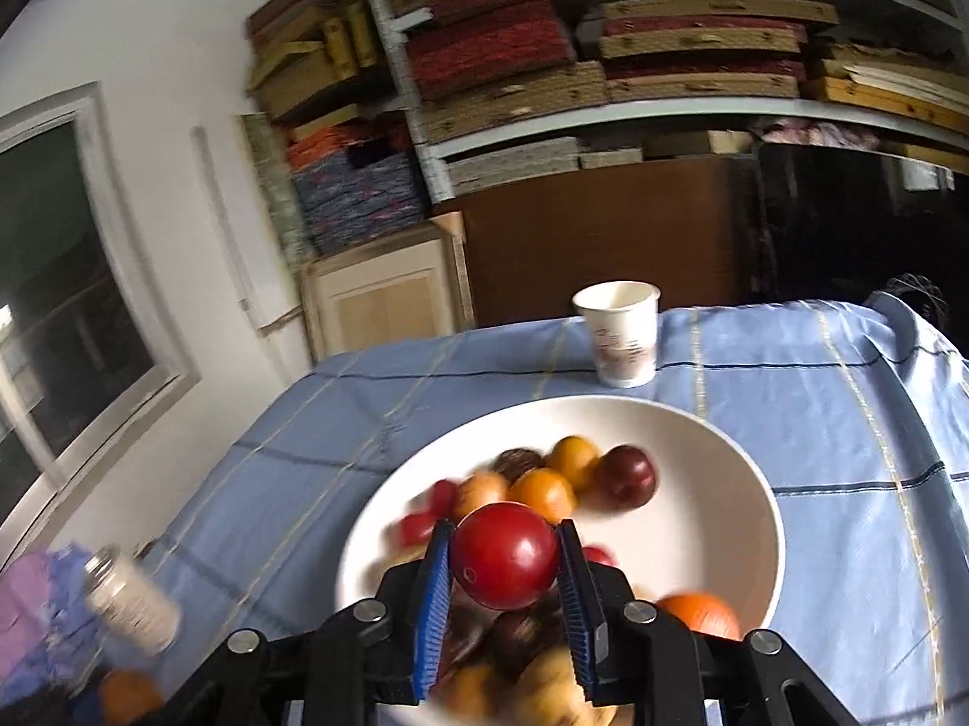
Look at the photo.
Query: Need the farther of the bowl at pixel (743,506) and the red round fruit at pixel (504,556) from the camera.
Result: the bowl
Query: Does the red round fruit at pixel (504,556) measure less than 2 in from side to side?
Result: yes
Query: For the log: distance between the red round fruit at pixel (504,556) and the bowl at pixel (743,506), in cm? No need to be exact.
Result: 18 cm
